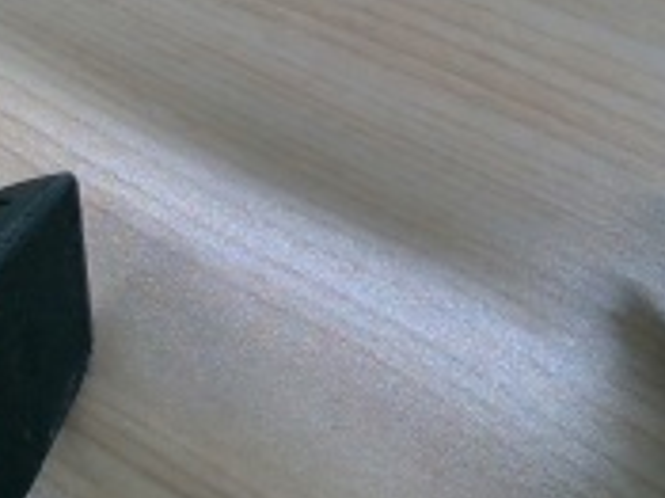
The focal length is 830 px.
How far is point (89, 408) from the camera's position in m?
0.101

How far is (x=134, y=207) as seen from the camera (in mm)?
112

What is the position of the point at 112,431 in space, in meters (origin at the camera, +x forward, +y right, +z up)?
(0.100, -0.026, -0.022)

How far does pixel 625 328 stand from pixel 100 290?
67mm

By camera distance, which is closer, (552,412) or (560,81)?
(552,412)

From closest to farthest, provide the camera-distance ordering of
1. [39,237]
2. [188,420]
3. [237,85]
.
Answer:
1. [39,237]
2. [188,420]
3. [237,85]

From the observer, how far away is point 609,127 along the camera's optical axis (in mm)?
119

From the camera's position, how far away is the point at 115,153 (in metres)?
0.115

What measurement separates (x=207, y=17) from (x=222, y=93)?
0.048ft

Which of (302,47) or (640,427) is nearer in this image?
(640,427)

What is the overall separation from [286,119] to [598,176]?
4.5cm

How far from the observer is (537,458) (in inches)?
3.91

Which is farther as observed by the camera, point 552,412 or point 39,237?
point 552,412

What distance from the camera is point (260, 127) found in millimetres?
118

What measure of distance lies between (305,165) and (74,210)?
39mm

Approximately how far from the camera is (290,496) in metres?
0.097

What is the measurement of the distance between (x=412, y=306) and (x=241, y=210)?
2.6 cm

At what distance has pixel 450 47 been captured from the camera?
124mm

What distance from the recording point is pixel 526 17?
0.127 meters

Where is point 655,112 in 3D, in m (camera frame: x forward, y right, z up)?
(0.120, 0.047, 0.020)

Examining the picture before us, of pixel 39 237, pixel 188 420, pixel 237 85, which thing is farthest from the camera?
pixel 237 85

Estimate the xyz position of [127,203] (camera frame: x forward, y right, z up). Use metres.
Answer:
(0.112, -0.028, 0.006)

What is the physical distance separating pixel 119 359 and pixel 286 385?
0.021 metres
